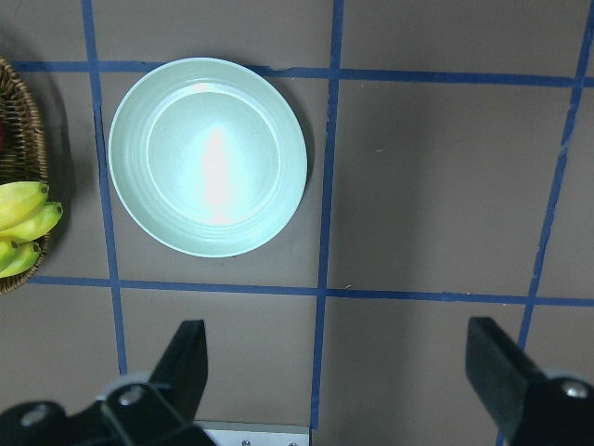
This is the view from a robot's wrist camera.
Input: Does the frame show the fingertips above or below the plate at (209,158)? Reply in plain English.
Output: In the frame, the fingertips are below the plate at (209,158).
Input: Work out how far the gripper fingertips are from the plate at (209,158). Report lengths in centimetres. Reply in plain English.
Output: The gap is 32.3 centimetres.
